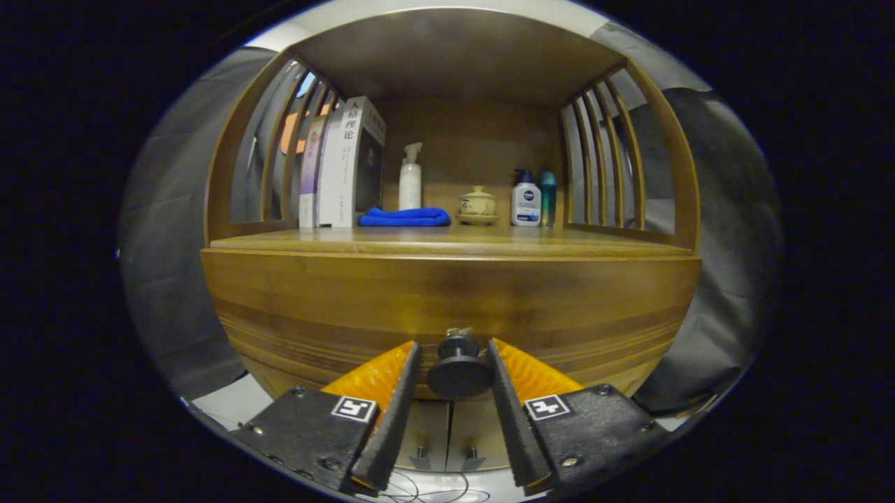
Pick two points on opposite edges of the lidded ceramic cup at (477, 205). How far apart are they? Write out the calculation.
True size ~ 6.9 cm
Opposite edges: (458, 204), (495, 206)
Apparent size = sqrt((495 - 458)**2 + (206 - 204)**2) = 37 px
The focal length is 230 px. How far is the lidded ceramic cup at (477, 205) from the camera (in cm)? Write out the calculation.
Depth = focal length * true size / apparent size = 230 * 6.9 / 37 = 42.9 cm
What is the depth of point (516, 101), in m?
0.415
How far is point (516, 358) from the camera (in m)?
0.114
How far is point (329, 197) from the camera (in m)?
0.307
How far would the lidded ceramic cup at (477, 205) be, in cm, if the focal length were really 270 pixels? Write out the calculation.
Depth = focal length * true size / apparent size = 270 * 6.9 / 37 = 50.4 cm
